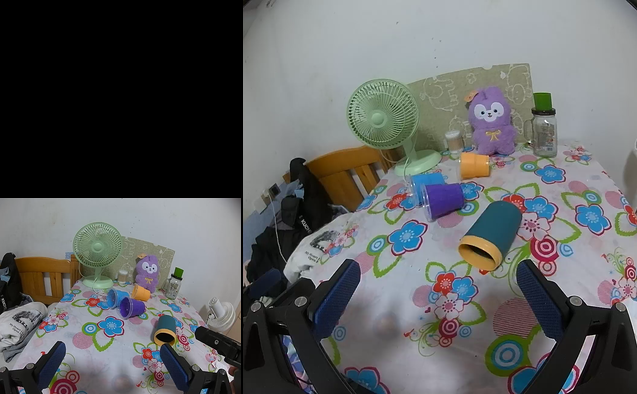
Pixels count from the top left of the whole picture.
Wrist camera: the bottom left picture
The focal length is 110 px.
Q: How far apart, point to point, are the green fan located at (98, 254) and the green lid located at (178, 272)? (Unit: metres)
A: Roughly 0.435 meters
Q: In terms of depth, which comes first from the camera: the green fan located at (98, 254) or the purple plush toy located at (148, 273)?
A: The green fan
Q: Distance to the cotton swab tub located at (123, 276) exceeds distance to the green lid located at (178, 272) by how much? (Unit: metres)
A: Roughly 0.108 meters
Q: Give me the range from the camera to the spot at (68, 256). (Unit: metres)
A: Roughly 0.651 meters
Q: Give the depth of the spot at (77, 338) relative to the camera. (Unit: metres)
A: Roughly 0.273 meters
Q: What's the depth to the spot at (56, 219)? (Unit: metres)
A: Roughly 0.531 meters
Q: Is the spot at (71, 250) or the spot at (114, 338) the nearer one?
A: The spot at (114, 338)
